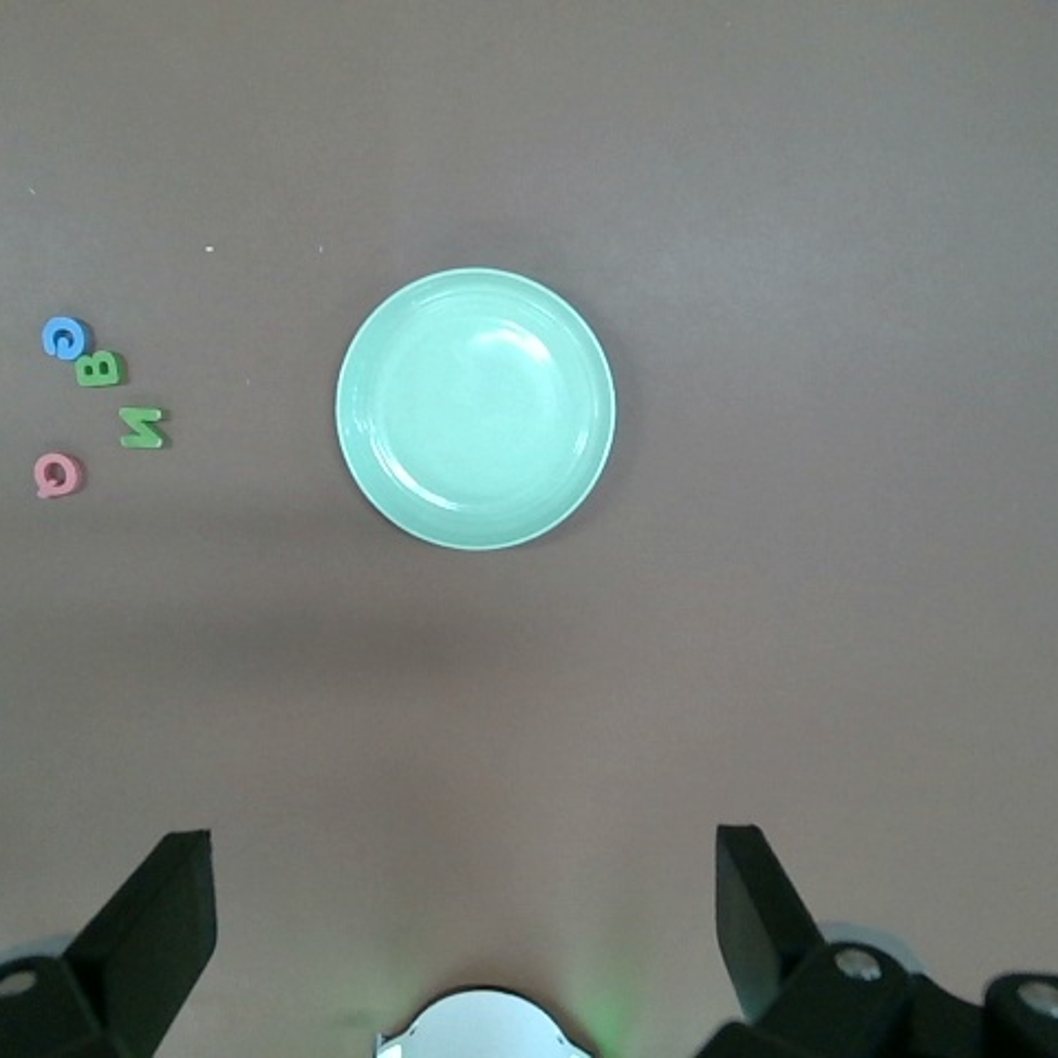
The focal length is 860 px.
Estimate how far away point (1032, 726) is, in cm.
65.5
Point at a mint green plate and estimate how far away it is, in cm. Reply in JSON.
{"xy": [474, 406], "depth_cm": 62.2}
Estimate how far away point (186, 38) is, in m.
0.589
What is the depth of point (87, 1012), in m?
0.101
